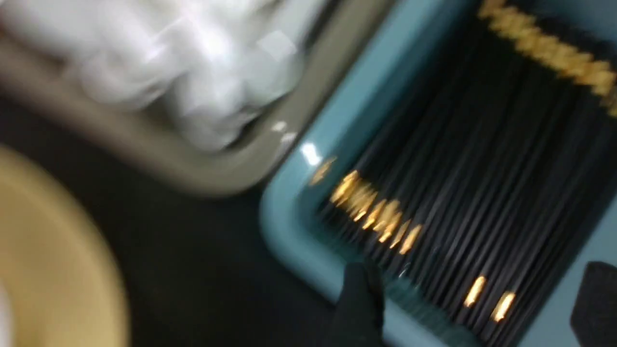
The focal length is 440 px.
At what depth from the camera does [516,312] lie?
8.6 cm

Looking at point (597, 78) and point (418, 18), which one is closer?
point (418, 18)

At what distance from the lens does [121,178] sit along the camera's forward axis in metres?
0.30

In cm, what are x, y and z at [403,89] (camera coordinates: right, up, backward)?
(6.1, 6.5, -30.7)

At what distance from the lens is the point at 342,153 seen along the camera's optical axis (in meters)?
0.27

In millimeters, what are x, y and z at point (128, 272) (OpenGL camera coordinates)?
(-131, -63, -304)

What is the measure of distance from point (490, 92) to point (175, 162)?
8.86 inches

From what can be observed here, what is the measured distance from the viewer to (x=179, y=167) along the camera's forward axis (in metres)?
0.23

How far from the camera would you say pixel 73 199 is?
0.30 metres

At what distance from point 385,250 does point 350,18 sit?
0.515ft

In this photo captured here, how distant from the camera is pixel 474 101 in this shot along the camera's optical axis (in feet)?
1.04

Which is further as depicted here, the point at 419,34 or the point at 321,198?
the point at 321,198

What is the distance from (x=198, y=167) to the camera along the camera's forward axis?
23.1 centimetres

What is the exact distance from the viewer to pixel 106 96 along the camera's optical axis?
0.24 meters

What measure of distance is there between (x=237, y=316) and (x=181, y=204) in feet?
0.29

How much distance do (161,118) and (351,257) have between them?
5.96 inches

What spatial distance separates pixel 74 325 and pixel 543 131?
1.157ft

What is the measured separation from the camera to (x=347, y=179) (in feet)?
1.01

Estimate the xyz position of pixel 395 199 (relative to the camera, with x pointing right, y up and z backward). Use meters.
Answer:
(0.056, -0.013, -0.310)

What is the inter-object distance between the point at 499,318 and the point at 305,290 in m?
0.24

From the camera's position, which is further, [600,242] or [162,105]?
[600,242]
